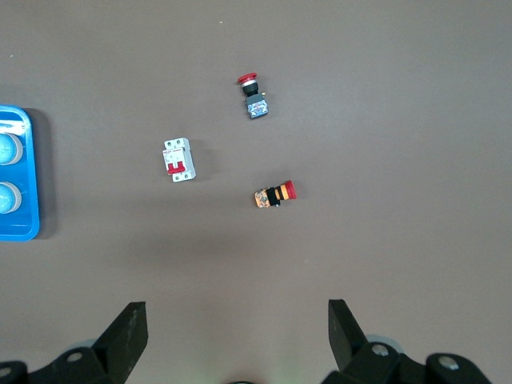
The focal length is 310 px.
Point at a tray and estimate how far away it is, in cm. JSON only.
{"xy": [20, 228], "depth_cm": 62.8}
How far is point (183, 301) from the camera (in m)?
0.660
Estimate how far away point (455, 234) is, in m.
0.629
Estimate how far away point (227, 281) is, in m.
0.652
